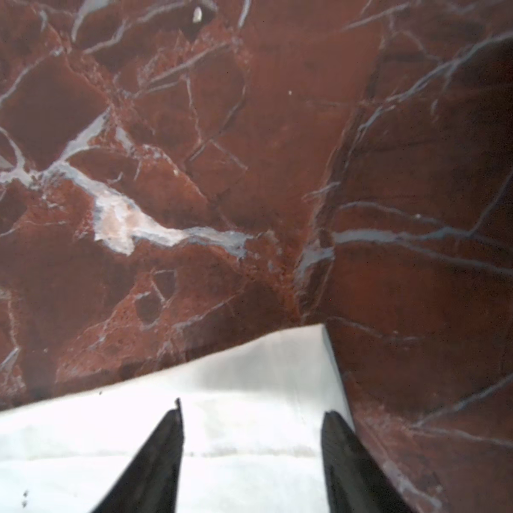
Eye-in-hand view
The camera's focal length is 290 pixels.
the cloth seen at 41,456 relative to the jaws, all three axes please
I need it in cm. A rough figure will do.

9cm left, 4cm down and 1cm forward.

